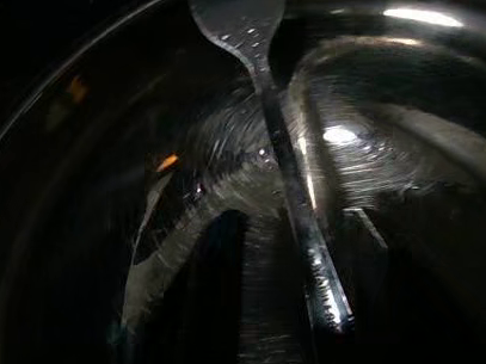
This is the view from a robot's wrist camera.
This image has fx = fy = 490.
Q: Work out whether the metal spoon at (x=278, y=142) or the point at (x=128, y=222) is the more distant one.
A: I think the point at (x=128, y=222).
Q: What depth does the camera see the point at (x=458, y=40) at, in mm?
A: It's roughly 116 mm from the lens.
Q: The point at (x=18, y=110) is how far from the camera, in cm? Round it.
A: Depth: 12 cm.
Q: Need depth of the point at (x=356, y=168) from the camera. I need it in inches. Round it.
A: Close to 5 in.
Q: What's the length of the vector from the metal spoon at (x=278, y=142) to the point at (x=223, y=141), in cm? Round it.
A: Looks like 3 cm.
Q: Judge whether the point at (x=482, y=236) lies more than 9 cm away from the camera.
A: Yes.
